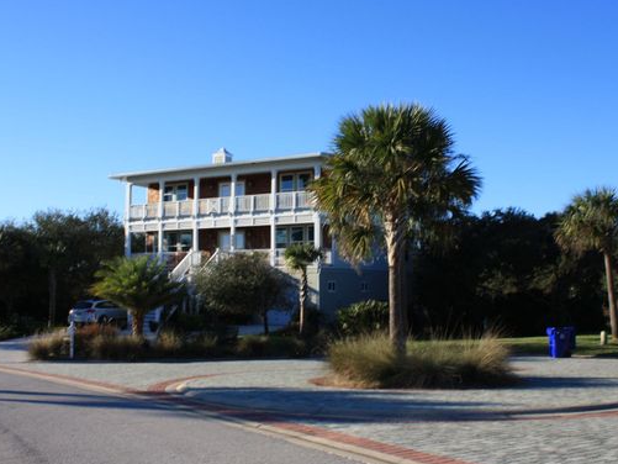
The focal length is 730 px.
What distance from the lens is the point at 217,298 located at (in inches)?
1192

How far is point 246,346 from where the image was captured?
24491 mm

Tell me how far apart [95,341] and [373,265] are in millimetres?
16945

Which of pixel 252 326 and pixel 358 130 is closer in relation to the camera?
pixel 358 130

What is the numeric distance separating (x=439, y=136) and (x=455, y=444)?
1002cm

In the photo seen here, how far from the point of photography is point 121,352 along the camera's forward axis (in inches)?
914

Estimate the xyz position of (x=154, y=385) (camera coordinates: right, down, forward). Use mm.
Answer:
(-3366, 3351, 16040)

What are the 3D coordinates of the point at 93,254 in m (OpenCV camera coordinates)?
(-12.62, 1.33, 42.85)

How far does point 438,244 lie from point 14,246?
85.3 ft

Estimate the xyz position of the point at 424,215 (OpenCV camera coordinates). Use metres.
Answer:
(2.89, -0.42, 18.33)

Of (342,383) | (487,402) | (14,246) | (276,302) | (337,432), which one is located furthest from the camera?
(14,246)

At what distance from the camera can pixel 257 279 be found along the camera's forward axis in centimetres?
3045

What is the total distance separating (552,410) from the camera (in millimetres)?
11261

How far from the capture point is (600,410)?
449 inches

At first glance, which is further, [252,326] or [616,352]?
[252,326]

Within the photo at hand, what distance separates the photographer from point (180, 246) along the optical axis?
41.6m

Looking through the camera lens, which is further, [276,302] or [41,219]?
[41,219]

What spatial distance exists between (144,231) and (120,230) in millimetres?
7896

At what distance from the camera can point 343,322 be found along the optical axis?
30.4 m

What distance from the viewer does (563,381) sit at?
15.0 m

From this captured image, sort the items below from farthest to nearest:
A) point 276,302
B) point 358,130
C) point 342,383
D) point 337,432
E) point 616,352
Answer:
point 276,302
point 616,352
point 358,130
point 342,383
point 337,432

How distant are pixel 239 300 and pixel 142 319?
539 cm

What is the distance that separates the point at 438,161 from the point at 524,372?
17.7 feet
